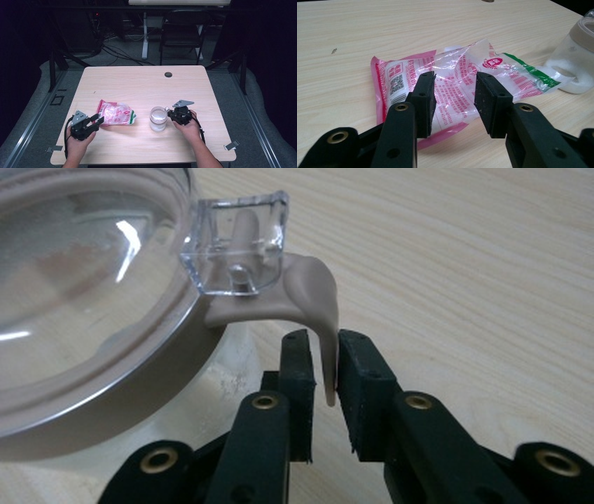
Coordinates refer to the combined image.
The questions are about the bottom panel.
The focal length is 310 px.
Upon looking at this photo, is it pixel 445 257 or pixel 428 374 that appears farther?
pixel 445 257

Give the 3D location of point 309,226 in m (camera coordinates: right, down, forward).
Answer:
(0.008, -0.074, 0.206)

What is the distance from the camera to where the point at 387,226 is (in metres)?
0.20

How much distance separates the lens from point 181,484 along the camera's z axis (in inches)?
2.07

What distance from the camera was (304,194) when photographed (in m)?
0.23

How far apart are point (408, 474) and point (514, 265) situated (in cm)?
17.7

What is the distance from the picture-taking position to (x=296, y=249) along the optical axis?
0.20 m

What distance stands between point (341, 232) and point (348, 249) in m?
0.02

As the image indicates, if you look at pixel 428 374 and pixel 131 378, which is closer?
pixel 131 378

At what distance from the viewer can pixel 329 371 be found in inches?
3.74

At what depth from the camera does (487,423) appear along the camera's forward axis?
5.31 inches

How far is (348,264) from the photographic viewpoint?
0.615 feet

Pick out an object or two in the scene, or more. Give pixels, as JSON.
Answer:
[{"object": "jar lid", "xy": [77, 273]}]

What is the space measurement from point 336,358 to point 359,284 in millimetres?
95

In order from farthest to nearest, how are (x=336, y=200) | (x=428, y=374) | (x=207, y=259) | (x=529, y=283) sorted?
(x=336, y=200), (x=529, y=283), (x=428, y=374), (x=207, y=259)

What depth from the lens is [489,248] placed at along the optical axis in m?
0.19

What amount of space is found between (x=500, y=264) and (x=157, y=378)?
0.652 ft

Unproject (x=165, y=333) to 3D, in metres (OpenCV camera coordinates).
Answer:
(-0.032, 0.000, 0.075)
